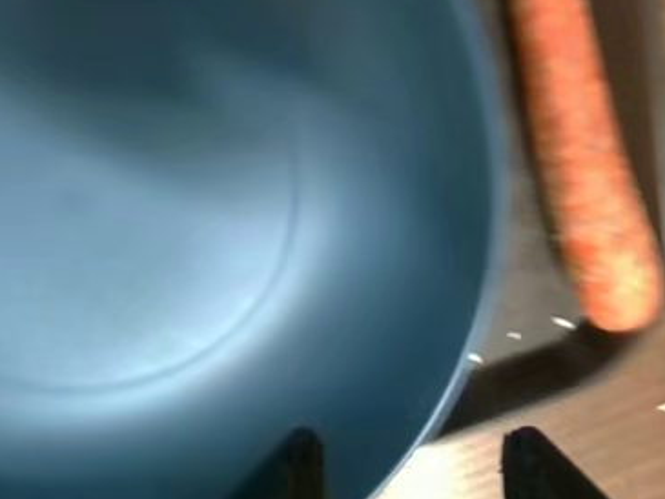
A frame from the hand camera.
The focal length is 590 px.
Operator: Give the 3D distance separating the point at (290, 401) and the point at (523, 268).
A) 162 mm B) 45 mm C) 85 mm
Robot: C
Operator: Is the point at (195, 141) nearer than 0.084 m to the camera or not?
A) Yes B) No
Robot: B
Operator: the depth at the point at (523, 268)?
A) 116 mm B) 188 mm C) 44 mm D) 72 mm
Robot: B
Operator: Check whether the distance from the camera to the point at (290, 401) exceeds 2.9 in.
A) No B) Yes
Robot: B
